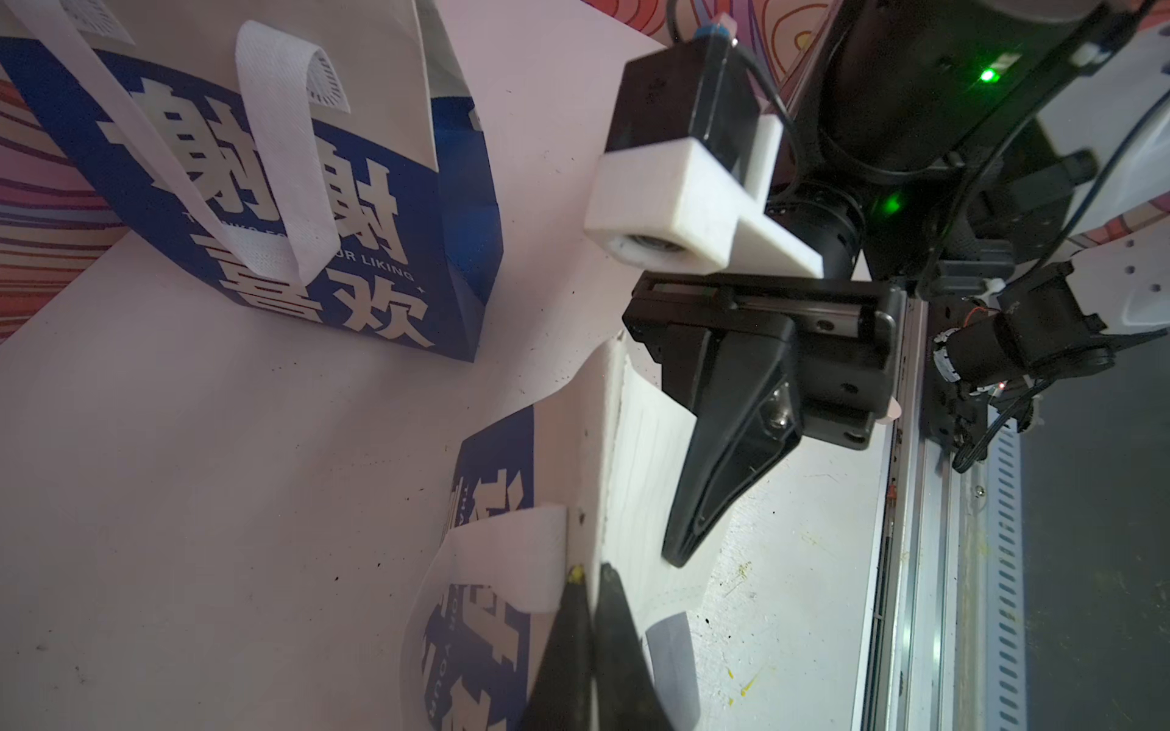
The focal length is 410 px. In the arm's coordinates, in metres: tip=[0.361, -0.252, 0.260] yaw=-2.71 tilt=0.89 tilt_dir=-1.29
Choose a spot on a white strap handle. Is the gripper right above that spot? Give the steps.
White strap handle: pixel (274, 56)
Spot straight below the gripper: (529, 559)
Error right in the picture ≈ -0.113 m
Error up in the picture ≈ 0.161 m
Picture right, in the arm's axes = (cos(yaw), sin(yaw)) = (cos(-2.71), sin(-2.71)) = (-0.908, -0.418)
Picture up, in the arm's axes = (-sin(yaw), cos(yaw)) = (0.418, -0.908)
Move = error right · picture right + error up · picture up = -0.113 · (-0.908, -0.418) + 0.161 · (0.418, -0.908) = (0.170, -0.099) m
Target = tip + move = (0.361, -0.252) + (0.170, -0.099) = (0.531, -0.351) m
Distance to move = √(0.170² + (-0.099)²) = 0.197 m
Lined up (within 0.02 m)? 0.197 ≥ 0.02, so no
